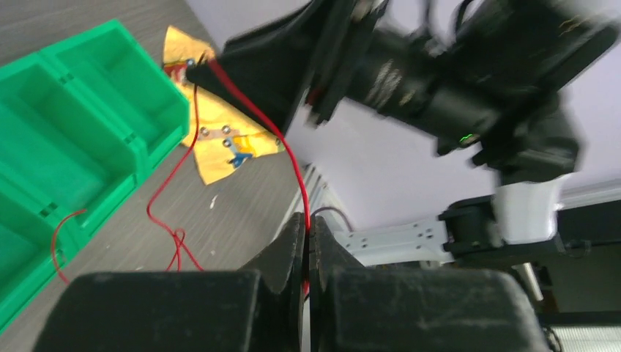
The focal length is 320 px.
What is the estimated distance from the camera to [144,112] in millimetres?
497

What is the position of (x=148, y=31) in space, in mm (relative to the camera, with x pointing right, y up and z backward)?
(-284, 256, -549)

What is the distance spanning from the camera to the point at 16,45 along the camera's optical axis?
1.265ft

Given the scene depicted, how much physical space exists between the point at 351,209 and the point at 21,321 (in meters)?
0.739

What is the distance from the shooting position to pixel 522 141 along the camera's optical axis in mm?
212

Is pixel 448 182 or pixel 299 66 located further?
pixel 448 182

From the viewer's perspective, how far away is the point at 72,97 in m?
0.352

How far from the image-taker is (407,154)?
76.1 cm

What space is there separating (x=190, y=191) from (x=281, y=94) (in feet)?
1.277

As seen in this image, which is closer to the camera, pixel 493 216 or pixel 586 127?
pixel 493 216

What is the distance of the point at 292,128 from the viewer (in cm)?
80.9

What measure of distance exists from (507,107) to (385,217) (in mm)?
728

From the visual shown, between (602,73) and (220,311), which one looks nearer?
(220,311)

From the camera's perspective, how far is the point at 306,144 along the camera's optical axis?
0.829 metres

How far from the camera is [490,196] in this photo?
460mm

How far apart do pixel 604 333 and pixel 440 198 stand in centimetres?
427.7

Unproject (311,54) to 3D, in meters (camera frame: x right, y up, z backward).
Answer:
(0.001, 0.069, -0.176)

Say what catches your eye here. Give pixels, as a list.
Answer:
- cables (293, 161)
